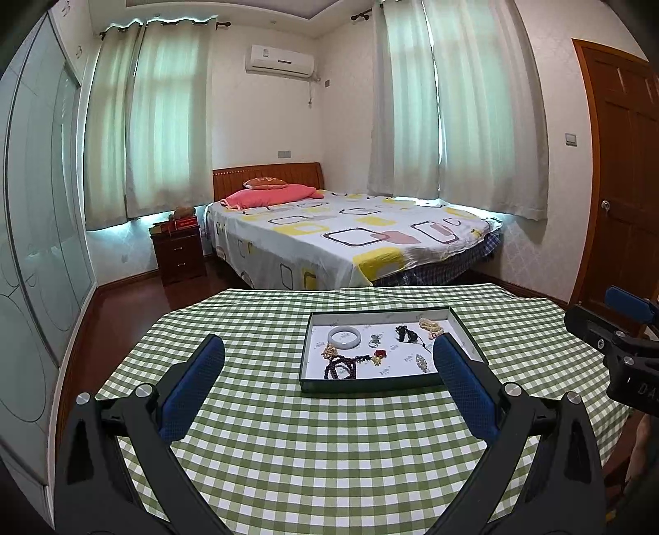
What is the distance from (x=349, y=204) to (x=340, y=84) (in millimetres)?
1673

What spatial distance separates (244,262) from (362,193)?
161.1 cm

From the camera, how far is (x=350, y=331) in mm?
543

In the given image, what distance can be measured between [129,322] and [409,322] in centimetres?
183.7

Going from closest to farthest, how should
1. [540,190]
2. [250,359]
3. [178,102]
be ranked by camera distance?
[250,359] < [540,190] < [178,102]

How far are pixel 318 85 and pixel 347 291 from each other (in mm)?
3095

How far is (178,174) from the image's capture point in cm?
200.7

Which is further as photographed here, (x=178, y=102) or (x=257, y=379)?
(x=178, y=102)

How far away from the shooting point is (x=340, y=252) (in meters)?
0.835

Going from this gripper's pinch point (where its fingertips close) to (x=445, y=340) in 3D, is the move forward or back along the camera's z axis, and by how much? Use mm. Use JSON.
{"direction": "back", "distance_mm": 31}

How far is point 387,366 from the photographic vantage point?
1.435ft

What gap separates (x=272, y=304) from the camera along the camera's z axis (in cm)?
66.0

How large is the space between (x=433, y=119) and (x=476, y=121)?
1.301 ft

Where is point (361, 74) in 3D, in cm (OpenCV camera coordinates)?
(33.9, -206.6, 216.1)

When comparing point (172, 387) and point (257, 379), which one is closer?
point (172, 387)

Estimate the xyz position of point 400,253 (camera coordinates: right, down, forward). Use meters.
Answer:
(0.249, -0.044, 0.875)

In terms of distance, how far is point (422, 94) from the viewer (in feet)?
5.422

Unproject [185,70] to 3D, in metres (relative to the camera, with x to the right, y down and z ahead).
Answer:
(-1.445, -1.951, 1.641)

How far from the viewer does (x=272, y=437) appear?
0.974 ft

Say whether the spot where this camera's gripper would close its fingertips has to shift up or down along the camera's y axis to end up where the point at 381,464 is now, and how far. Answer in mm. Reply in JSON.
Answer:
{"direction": "down", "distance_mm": 225}

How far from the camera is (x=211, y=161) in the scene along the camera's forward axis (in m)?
2.154

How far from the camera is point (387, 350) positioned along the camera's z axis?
0.479 meters

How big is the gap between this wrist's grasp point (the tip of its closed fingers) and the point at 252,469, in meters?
0.278

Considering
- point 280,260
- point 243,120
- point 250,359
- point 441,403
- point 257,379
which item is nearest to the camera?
point 441,403

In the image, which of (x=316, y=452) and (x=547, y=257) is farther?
(x=547, y=257)

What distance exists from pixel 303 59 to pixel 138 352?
330.0cm

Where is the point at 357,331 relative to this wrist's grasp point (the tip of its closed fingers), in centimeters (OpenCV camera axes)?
(6.0, 10.6, 40.4)
